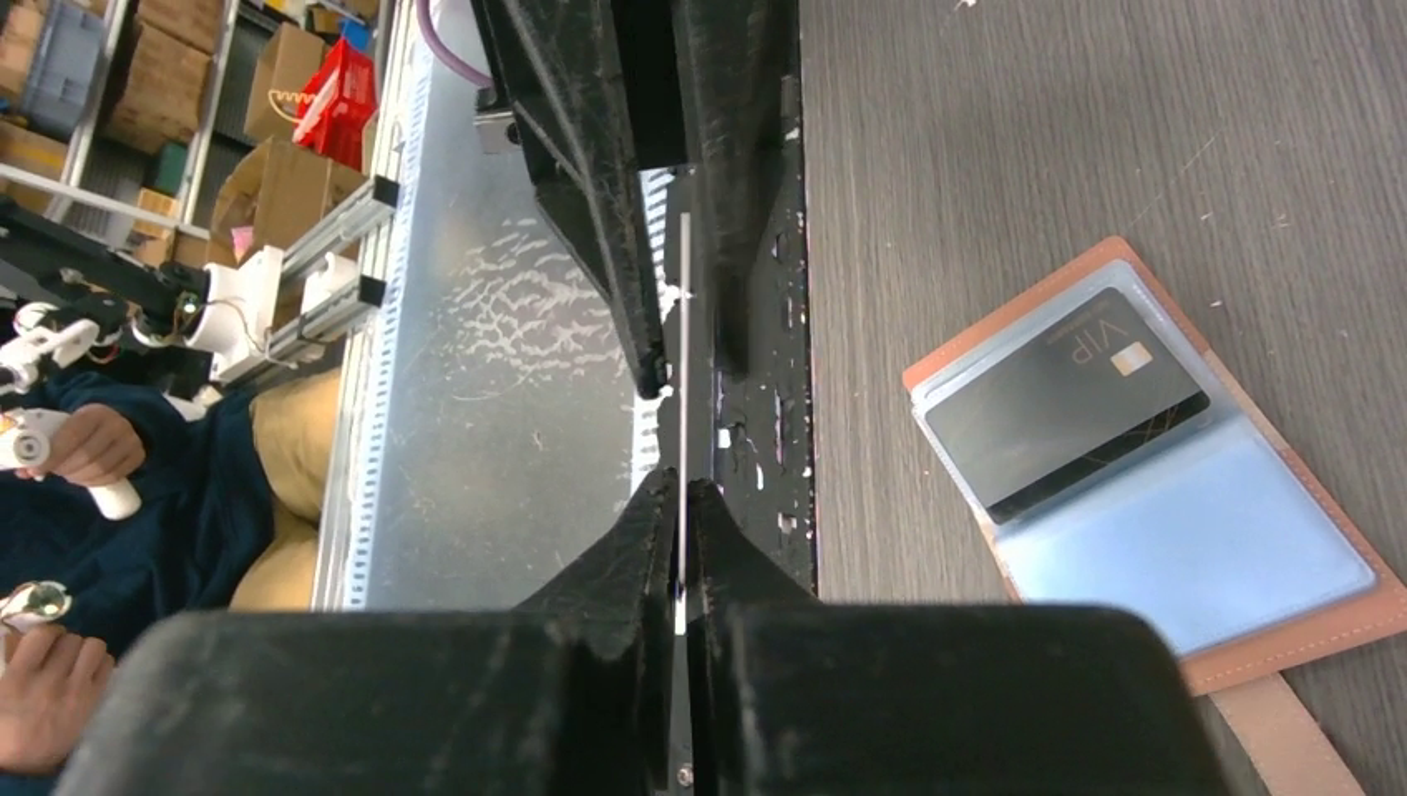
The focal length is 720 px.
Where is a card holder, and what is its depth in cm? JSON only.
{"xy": [1188, 529], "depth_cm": 24.0}
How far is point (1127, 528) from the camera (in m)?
0.252
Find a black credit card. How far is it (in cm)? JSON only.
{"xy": [1087, 393], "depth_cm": 26.2}
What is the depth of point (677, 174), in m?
0.464
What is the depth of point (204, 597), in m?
0.838
